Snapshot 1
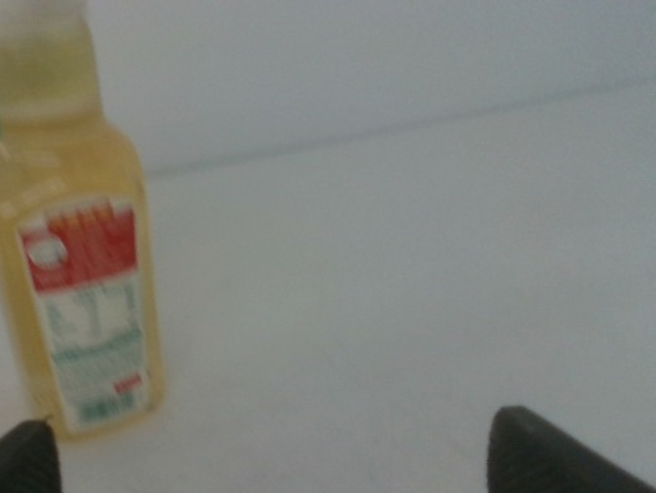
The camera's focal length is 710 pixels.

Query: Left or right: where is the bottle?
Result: left
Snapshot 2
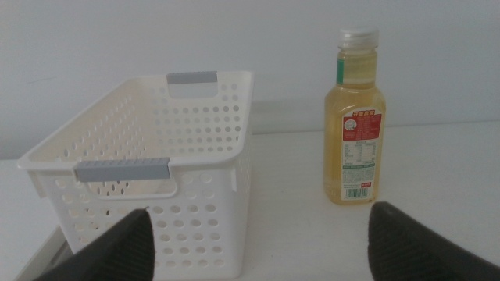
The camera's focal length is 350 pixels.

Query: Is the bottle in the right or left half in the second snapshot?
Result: right
